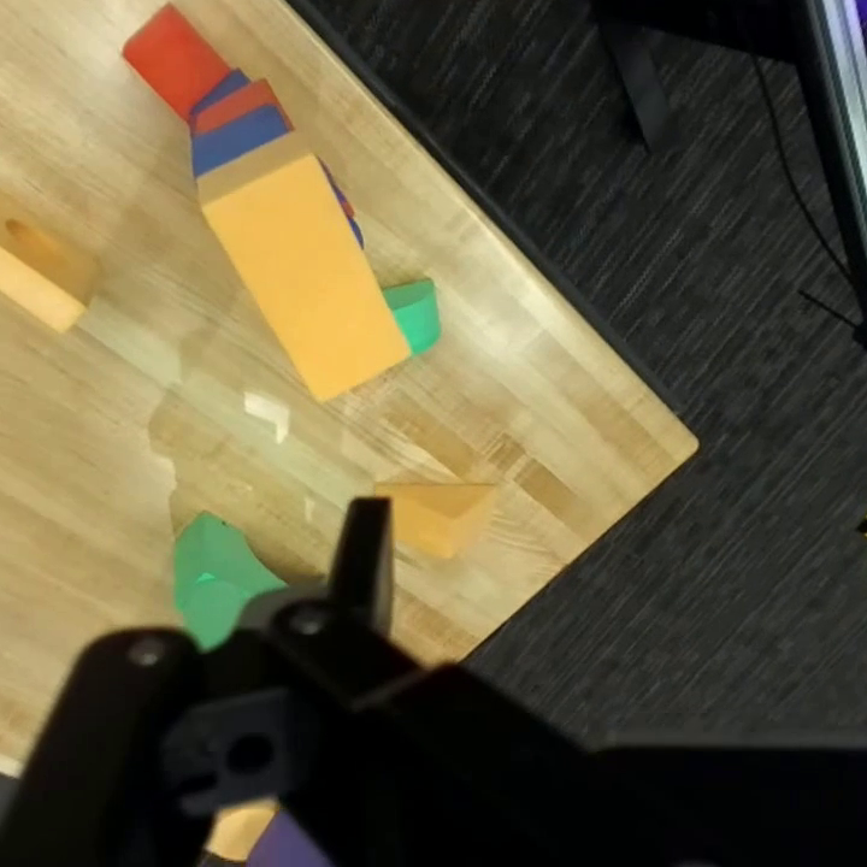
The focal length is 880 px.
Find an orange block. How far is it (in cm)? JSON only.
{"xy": [265, 196], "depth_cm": 26.6}
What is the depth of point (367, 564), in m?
0.130
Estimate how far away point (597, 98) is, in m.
1.575
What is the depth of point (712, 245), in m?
1.776
